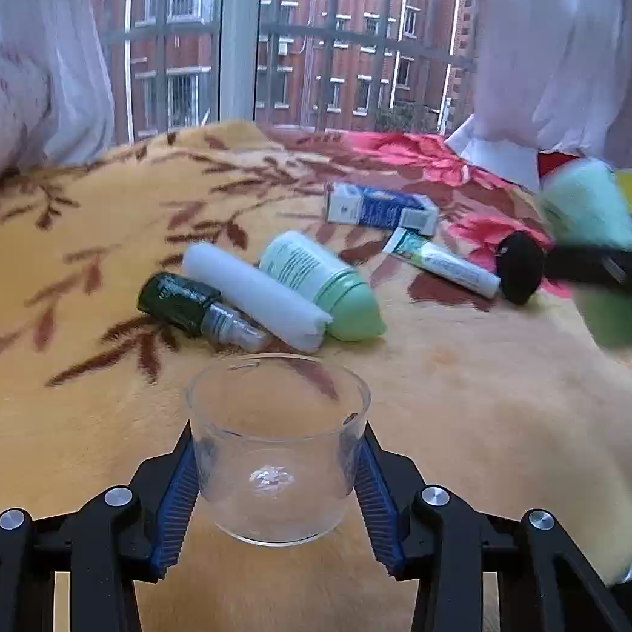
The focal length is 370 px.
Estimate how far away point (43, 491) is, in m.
0.129
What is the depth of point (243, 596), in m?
0.108
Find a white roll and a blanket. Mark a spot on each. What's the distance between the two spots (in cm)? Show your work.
White roll: at (294, 319), depth ≈ 22.3 cm
Blanket: at (18, 376), depth ≈ 18.7 cm
Gap in the image plane ≈ 17.2 cm
Depth gap = 22.3 - 18.7 = 3.6 cm
Total distance = √(gap in the image plane² + depth gap²) = √(17.2² + 3.6²) = 17.6 cm
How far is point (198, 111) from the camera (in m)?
0.601
